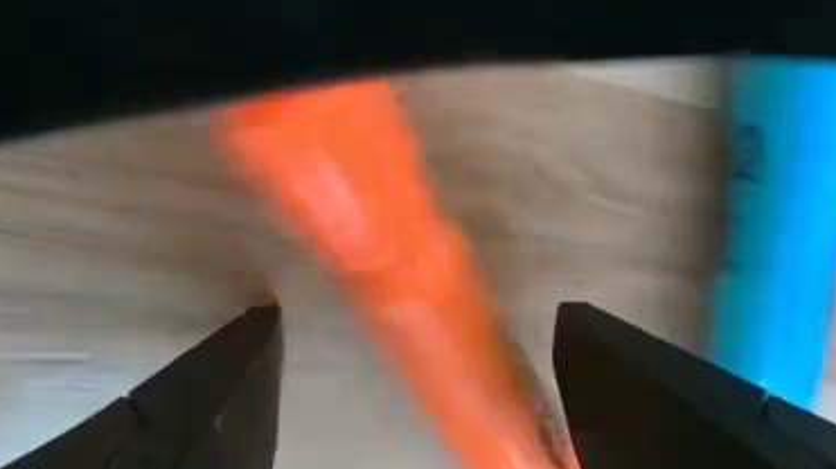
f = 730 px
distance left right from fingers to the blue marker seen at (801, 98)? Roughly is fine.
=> About 2 in right, I think.
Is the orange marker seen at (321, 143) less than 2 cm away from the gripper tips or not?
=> Nope.
